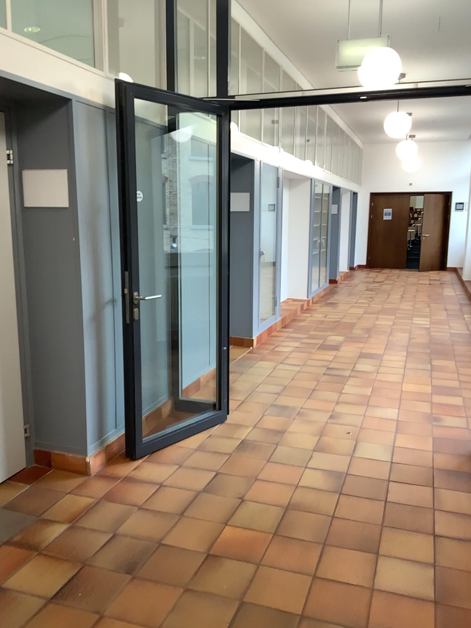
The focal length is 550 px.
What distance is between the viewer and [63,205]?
10.3 ft

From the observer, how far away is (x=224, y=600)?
2226 millimetres

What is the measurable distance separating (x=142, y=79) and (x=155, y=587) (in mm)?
3385

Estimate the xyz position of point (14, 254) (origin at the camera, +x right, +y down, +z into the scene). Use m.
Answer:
(-1.27, -0.34, 3.13)

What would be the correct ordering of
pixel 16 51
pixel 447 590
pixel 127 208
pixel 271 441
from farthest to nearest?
pixel 271 441 > pixel 127 208 > pixel 16 51 > pixel 447 590

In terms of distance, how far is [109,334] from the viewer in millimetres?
3350

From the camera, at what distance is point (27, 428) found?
11.1 ft

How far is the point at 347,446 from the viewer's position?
368 cm

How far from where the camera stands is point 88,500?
298 cm

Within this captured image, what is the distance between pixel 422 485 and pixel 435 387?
6.08 ft

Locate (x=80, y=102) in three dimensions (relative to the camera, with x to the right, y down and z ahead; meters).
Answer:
(-0.87, -1.18, 3.04)

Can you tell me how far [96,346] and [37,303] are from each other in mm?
430

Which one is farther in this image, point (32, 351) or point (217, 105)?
point (217, 105)

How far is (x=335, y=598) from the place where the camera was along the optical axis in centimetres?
225

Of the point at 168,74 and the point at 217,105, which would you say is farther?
the point at 168,74

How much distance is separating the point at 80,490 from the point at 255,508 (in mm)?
991

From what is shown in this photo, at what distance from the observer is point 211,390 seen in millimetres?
4643

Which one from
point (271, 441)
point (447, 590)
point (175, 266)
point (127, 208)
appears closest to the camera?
point (447, 590)

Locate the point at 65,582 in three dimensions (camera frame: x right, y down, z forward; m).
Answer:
(-0.72, 1.13, 2.33)

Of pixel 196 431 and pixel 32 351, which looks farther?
pixel 196 431

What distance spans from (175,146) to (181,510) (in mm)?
2572

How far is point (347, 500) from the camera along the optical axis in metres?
3.00

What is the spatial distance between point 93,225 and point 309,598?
2.23 meters
